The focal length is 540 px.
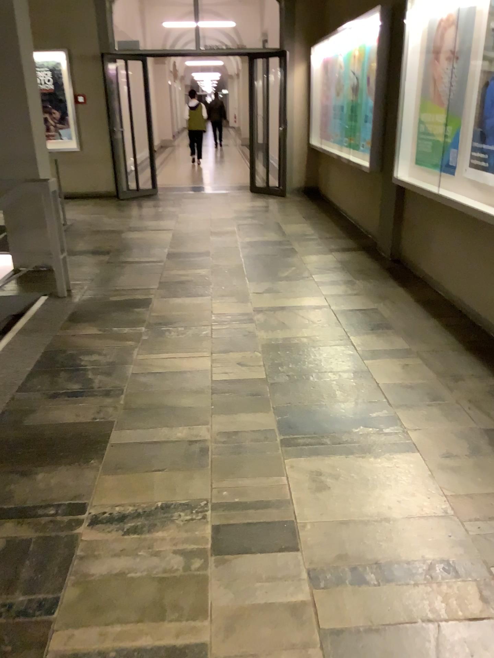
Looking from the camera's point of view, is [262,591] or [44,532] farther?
[44,532]

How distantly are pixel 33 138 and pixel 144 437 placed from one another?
10.8 feet

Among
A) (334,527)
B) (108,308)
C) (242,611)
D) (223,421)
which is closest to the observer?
(242,611)

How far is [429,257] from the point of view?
434 cm

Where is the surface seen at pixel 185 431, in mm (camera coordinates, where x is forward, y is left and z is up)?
(2508, 280, -508)

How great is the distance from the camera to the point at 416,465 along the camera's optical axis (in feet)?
7.34

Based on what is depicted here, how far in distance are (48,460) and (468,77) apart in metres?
3.35

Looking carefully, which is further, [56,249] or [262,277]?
[262,277]

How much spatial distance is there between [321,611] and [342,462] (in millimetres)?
750

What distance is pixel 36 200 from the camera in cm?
445

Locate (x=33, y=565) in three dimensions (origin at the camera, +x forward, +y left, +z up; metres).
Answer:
(1.77, 0.69, -0.80)

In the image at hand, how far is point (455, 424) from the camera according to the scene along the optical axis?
253 centimetres

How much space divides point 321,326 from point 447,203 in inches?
50.9

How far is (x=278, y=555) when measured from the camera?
5.90 ft

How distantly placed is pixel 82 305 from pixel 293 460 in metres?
2.39

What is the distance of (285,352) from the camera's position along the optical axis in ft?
10.7

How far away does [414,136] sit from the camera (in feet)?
15.0

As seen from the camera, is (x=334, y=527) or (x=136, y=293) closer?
(x=334, y=527)

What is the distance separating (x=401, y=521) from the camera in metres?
1.93

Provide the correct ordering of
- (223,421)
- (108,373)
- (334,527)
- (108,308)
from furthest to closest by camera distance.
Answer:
(108,308), (108,373), (223,421), (334,527)

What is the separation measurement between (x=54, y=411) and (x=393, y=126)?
3640 mm

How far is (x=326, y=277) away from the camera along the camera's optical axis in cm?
461

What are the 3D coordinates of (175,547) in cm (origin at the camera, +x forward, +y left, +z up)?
(184, 24, -77)
